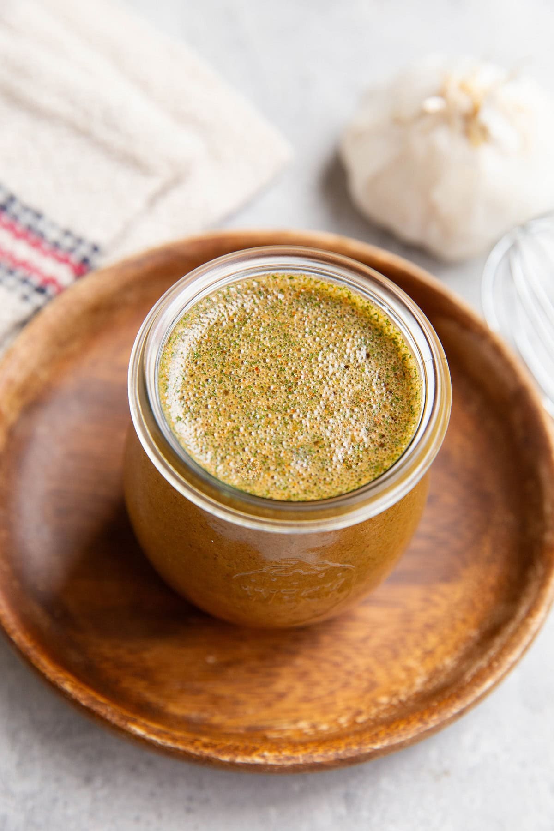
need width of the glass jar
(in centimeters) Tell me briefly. About 6.7 cm.
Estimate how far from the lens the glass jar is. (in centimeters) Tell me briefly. Roughly 26.2 cm.
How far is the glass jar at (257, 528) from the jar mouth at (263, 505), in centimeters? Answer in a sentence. I get 0.8 cm.
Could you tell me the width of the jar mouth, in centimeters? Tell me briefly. Maybe 7.0 cm.
